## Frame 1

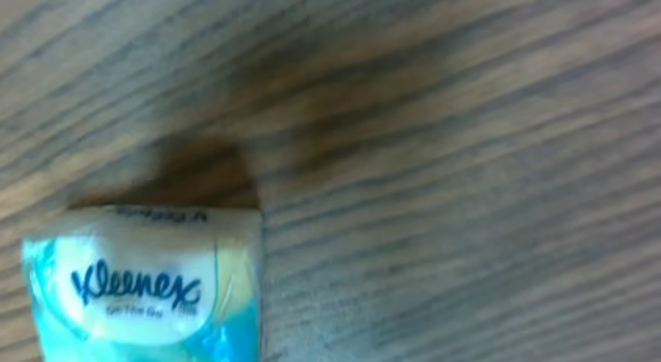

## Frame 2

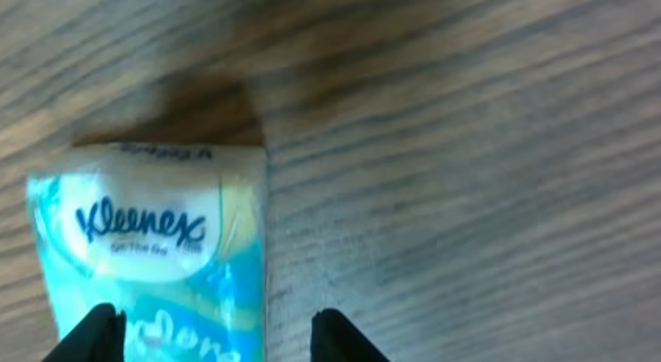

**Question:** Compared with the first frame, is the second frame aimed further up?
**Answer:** No

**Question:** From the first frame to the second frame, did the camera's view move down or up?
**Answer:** Down

